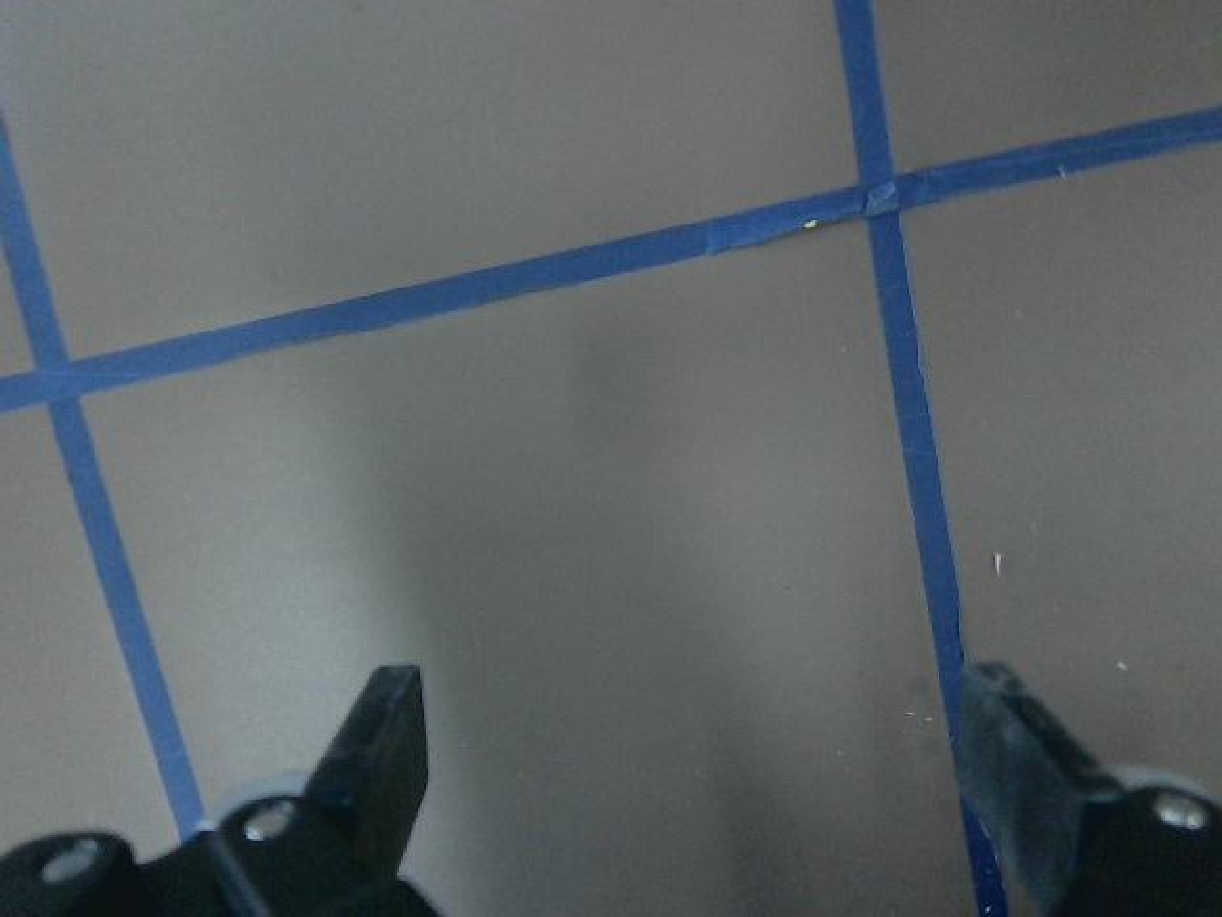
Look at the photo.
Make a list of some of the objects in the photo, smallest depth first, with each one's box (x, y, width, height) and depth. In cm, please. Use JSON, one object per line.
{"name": "blue tape", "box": [897, 107, 325, 101], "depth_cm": 25.6}
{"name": "blue tape", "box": [836, 0, 172, 917], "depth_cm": 25.6}
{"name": "blue tape", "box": [0, 126, 202, 711], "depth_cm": 25.8}
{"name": "blue tape", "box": [0, 187, 863, 224], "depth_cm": 25.8}

